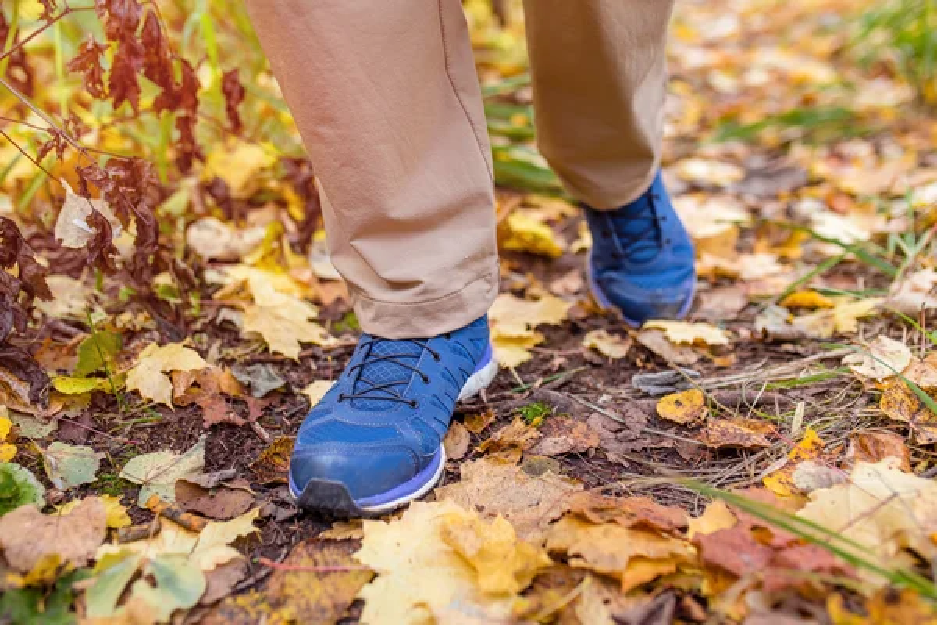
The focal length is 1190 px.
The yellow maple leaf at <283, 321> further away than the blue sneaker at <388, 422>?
yes
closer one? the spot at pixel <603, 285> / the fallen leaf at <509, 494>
the fallen leaf at <509, 494>
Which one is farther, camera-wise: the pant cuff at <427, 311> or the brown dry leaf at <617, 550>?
the pant cuff
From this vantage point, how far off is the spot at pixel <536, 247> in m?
about 1.542 m
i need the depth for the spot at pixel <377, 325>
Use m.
about 1.076 m
